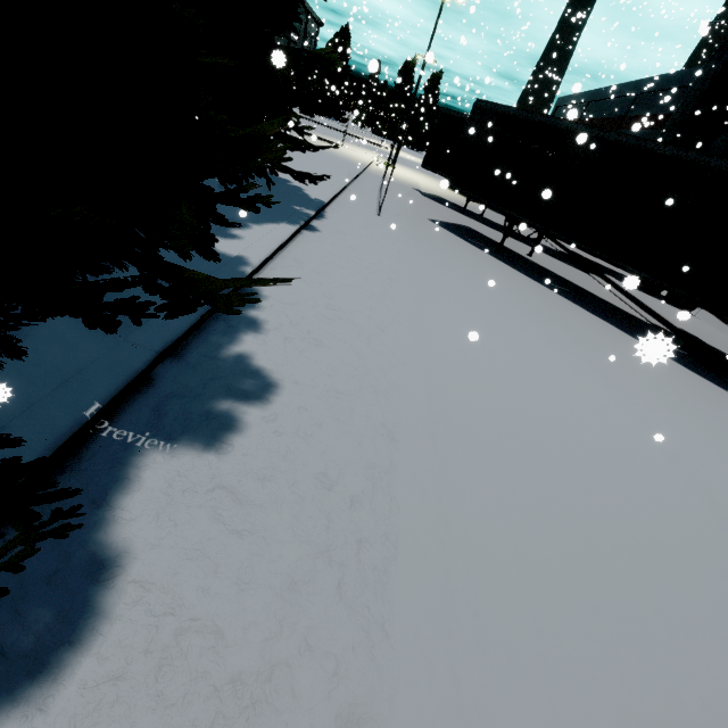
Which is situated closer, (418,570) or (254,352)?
(418,570)

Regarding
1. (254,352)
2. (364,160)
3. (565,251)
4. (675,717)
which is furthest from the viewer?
(364,160)

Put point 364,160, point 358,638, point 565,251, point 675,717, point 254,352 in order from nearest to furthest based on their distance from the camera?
point 358,638
point 675,717
point 254,352
point 565,251
point 364,160

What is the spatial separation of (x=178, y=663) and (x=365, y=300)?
5.13 m

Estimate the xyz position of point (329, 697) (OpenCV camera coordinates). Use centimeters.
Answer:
(-18, 177, 193)

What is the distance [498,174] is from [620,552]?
12200 mm

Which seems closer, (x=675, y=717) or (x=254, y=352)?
(x=675, y=717)

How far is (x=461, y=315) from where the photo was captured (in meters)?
7.21

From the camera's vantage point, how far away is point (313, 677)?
1969 millimetres

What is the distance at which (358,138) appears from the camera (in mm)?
45625

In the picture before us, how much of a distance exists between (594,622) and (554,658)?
555 millimetres

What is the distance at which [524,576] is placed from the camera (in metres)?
2.95

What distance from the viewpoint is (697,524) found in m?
4.14

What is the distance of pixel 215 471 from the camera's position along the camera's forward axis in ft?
8.97

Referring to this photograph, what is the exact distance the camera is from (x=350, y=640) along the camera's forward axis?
217cm

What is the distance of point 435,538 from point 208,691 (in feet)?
5.91

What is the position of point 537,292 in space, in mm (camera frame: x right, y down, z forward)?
(5019, -2057, 10531)

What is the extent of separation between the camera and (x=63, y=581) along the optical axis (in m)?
1.95

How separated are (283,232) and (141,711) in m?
6.88

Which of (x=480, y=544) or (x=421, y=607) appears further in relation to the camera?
(x=480, y=544)

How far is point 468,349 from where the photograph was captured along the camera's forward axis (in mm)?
6043

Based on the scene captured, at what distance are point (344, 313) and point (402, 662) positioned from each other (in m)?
4.21

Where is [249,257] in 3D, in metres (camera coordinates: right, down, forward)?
(-1.77, -1.65, 5.63)
